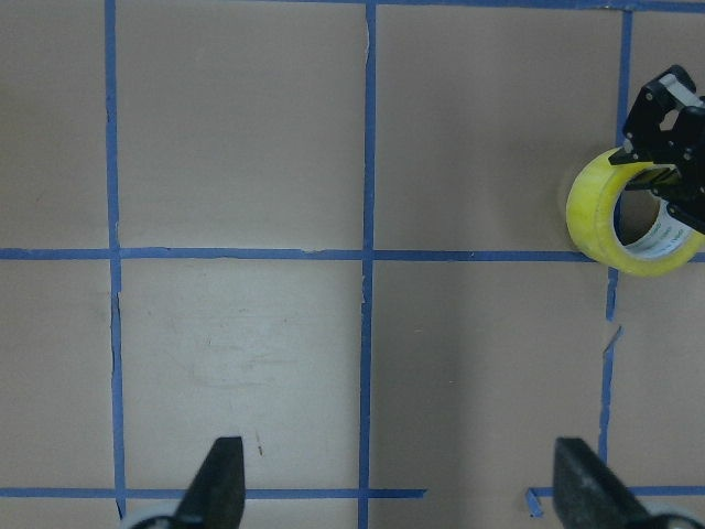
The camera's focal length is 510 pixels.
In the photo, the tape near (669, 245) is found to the right of the gripper.
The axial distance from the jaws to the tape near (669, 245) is 306 mm.
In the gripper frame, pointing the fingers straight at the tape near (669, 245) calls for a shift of 267 mm right and 43 mm up.
